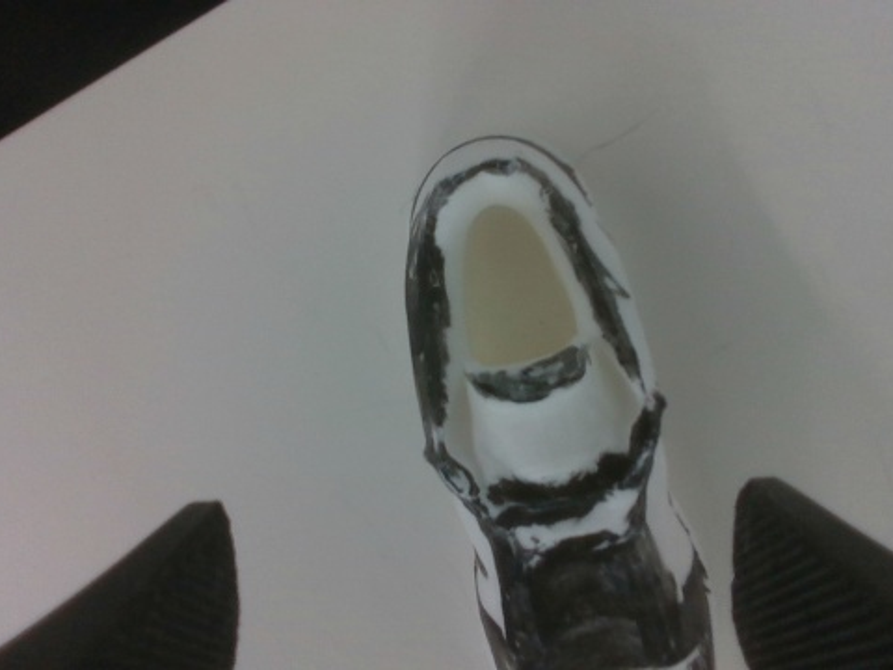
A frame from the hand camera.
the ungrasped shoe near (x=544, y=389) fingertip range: 3.5 centimeters.
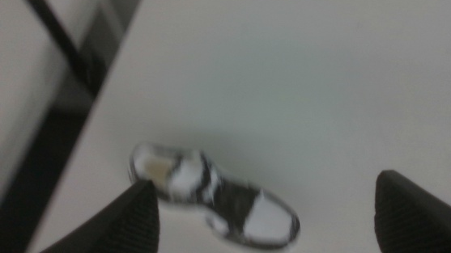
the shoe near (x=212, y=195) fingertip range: 18.6 centimeters.
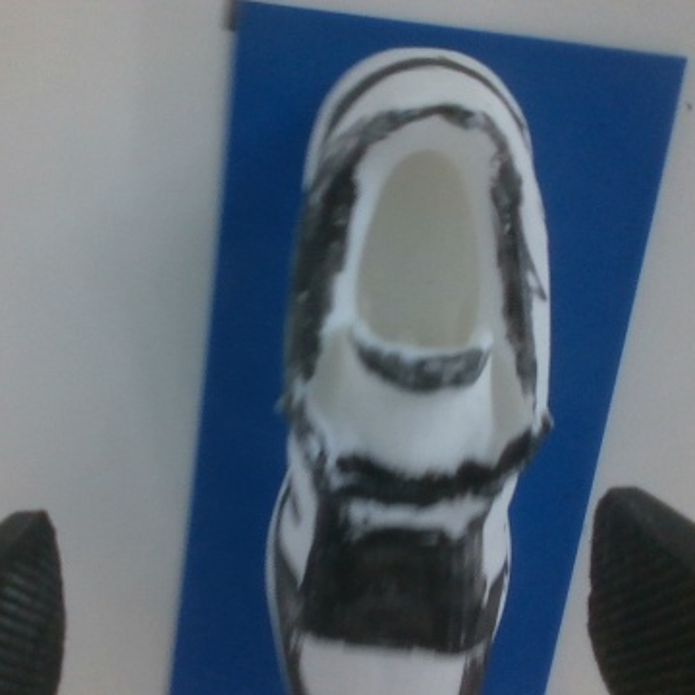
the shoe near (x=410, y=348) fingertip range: 4.0 centimeters.
